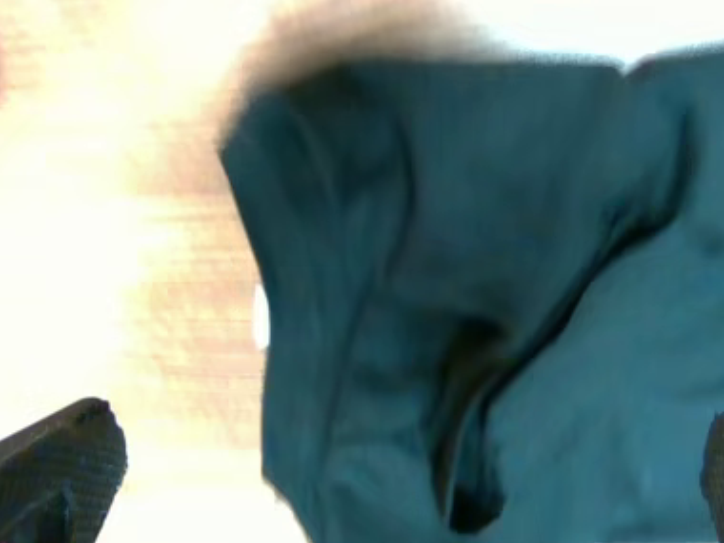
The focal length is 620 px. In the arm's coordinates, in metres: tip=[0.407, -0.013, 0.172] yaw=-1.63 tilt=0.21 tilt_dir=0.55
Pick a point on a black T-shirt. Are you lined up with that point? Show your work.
Black T-shirt: pixel (591, 254)
Spot straight below the gripper: (463, 179)
Gap right in the picture ≈ 0.056 m
Gap up in the picture ≈ -0.032 m
Picture right, in the arm's axes = (cos(yaw), sin(yaw)) = (cos(-1.63), sin(-1.63)) = (-0.059, -0.998)
Picture up, in the arm's axes = (-sin(yaw), cos(yaw)) = (0.998, -0.059)
Move = gap right * picture right + gap up * picture up = 0.056 * (-0.059, -0.998) + (-0.032) * (0.998, -0.059) = (-0.035, -0.054) m
Target = tip + move = (0.407, -0.013) + (-0.035, -0.054) = (0.372, -0.067) m
Length of the move = sqrt((-0.035)^2 + (-0.054)^2) = 0.064 m
Lined up (within 0.02 m)? 0.064 >= 0.02, so no
